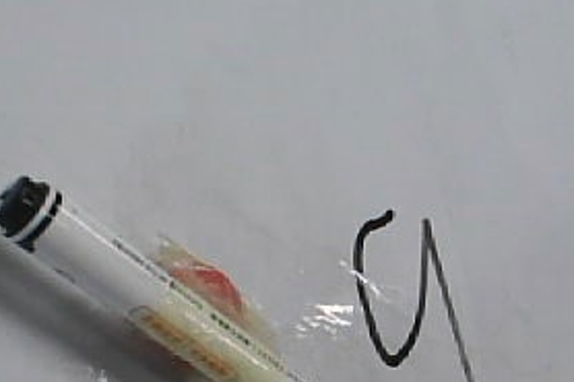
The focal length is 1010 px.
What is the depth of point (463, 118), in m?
0.381
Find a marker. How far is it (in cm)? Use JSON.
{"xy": [34, 213], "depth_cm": 23.5}
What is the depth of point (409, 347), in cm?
34.8
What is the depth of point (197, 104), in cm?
29.5
